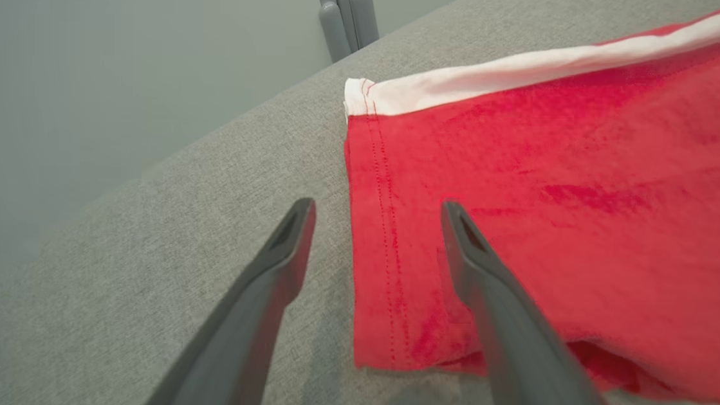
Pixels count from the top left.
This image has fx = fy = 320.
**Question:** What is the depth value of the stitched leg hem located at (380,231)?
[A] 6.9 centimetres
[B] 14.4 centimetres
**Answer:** [B]

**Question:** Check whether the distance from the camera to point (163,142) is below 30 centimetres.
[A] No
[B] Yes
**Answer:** [A]

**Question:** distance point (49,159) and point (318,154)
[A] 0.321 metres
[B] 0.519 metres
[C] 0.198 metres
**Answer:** [B]

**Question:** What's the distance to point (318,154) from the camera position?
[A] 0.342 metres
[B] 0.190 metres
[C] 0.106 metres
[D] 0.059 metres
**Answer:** [B]

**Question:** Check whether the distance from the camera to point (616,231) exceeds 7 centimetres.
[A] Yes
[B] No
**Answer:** [A]

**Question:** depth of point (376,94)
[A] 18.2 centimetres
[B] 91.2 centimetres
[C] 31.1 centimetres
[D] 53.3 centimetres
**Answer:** [A]

